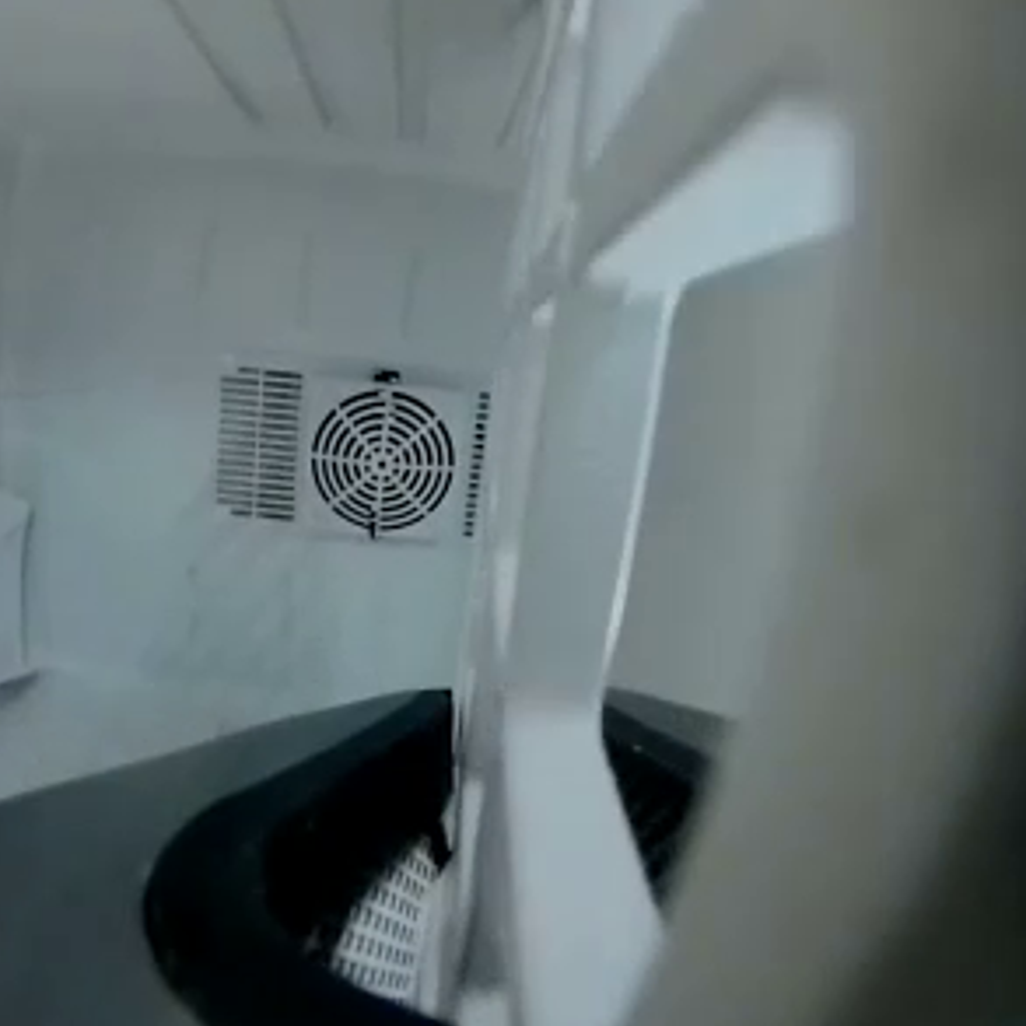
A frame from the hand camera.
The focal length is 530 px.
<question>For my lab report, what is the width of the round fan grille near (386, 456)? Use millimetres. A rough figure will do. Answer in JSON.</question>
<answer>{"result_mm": 75}</answer>
